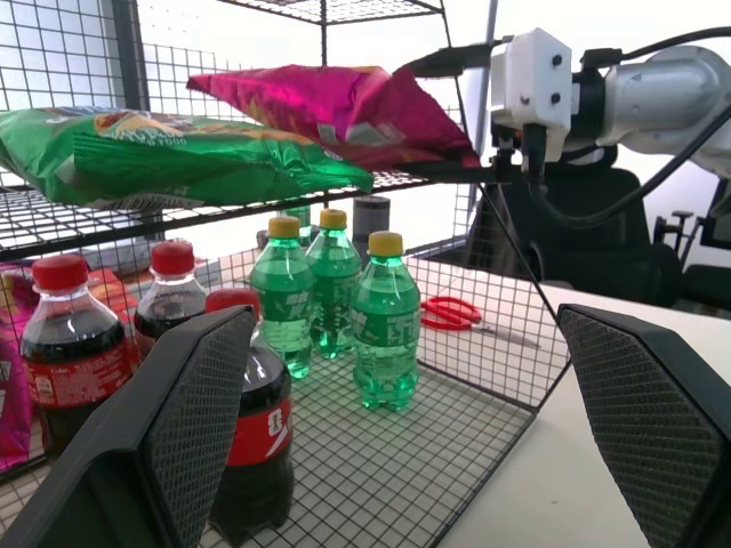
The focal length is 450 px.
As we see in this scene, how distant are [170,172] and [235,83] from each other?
0.552 feet

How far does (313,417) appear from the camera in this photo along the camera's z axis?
0.403 meters

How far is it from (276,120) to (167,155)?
0.143m

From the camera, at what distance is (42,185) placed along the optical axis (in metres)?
0.184

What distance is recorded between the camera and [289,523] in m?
0.296

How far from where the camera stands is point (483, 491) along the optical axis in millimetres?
326

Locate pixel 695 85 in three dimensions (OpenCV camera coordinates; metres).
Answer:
(0.203, -0.119, 0.272)

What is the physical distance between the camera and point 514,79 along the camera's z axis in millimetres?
261

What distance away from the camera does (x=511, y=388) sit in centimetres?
44.3

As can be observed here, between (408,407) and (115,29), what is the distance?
865mm

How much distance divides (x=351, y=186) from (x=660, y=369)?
190mm

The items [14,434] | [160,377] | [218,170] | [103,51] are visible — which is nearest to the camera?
[160,377]

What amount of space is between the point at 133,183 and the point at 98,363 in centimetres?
17.4

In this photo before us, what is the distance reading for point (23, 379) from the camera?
355mm

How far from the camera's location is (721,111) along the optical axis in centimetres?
27.5

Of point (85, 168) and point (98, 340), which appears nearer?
point (85, 168)

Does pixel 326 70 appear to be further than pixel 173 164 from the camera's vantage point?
Yes

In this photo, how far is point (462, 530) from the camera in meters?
0.294

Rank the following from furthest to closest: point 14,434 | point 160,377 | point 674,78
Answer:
point 14,434 → point 674,78 → point 160,377

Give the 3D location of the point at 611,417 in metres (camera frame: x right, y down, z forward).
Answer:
(0.046, 0.026, 0.083)

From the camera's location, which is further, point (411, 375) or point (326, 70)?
point (411, 375)

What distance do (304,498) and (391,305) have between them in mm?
159

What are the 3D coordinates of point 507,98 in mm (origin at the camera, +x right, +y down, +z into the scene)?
(86, -108, 270)
